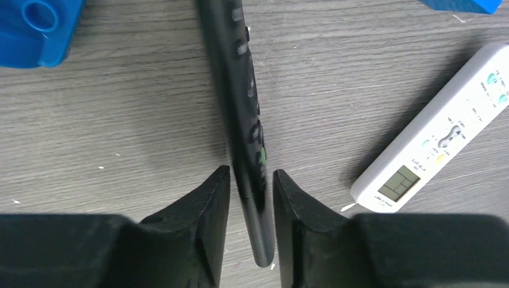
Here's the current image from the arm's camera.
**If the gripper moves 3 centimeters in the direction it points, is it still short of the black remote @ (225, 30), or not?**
No.

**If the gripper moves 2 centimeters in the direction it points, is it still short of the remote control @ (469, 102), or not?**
Yes.

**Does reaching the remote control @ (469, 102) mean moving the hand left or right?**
My answer: right.

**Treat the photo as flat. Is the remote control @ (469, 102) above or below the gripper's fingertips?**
The remote control @ (469, 102) appears above the gripper's fingertips in the photo.

